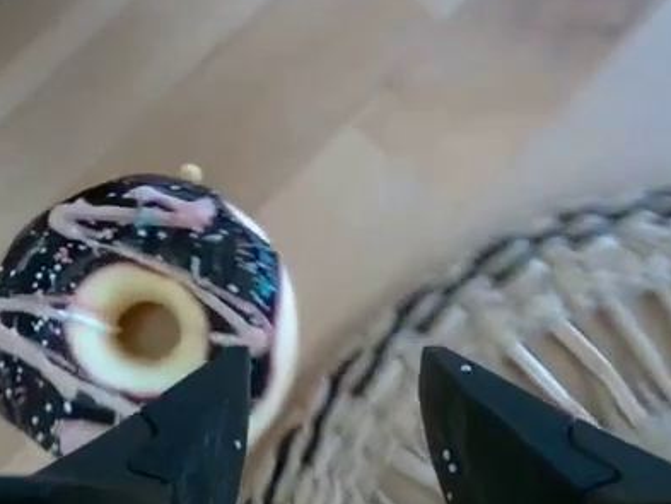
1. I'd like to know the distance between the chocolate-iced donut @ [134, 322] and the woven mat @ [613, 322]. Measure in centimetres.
13.8 centimeters.
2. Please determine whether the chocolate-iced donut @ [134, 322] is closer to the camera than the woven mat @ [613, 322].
Yes.
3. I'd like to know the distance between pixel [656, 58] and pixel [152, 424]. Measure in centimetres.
20.2 centimeters.
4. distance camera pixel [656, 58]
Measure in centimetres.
19.7 centimeters.
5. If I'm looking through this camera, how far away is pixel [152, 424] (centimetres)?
6.8 centimeters.
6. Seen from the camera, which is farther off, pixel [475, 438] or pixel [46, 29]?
Pixel [46, 29].
